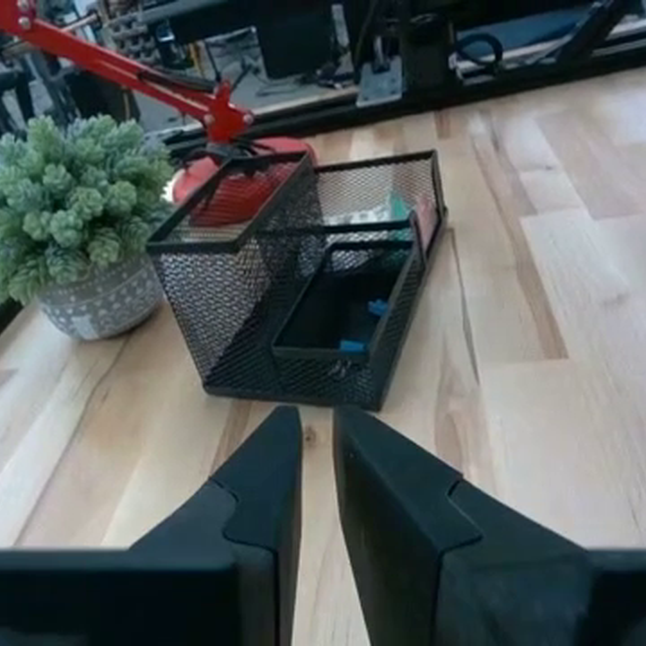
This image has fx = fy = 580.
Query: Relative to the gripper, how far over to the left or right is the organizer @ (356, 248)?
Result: 0.049m to the right
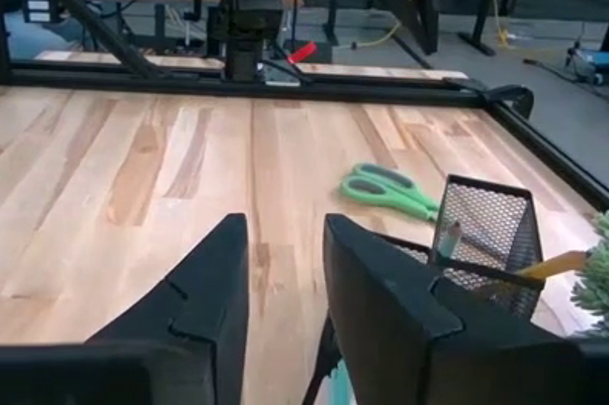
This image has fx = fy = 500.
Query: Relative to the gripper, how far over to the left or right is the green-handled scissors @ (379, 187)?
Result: 0.119m to the right
